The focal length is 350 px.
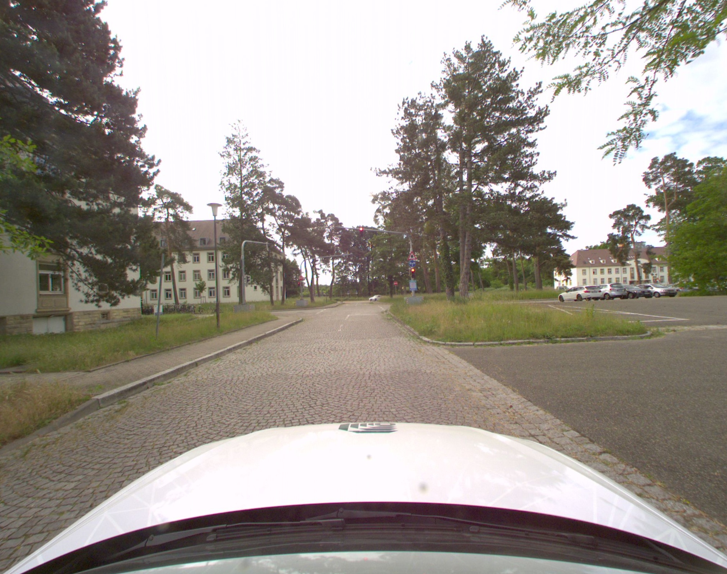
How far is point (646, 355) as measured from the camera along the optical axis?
7.08m

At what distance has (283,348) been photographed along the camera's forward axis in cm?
1052

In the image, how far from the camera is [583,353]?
7649 mm

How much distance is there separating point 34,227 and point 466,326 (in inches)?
541

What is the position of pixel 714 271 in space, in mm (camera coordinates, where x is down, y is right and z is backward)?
(-1238, 27573, -27384)

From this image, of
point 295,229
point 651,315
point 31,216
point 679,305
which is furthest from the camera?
point 295,229

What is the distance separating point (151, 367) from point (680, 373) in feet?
33.0

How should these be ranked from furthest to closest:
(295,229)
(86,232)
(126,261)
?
(295,229) → (126,261) → (86,232)

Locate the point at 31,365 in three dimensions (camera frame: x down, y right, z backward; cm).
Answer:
(166, -712, -742)

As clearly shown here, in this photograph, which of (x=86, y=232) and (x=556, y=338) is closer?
(x=556, y=338)

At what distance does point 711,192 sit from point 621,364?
3328 cm

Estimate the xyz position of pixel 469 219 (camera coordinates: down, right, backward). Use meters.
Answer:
(-5.39, 8.67, -28.43)

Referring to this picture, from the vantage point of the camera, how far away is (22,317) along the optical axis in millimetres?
19293

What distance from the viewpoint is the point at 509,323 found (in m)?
11.0

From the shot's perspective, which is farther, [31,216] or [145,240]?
[145,240]

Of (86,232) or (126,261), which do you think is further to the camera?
(126,261)

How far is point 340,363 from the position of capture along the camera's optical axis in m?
7.56

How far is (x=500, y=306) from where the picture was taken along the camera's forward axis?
47.7 ft

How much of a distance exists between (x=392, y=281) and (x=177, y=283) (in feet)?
142

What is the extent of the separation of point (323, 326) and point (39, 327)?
1789cm

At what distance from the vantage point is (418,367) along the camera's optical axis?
6.95 meters

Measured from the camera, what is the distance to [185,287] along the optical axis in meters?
69.6

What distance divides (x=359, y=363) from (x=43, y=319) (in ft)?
77.3
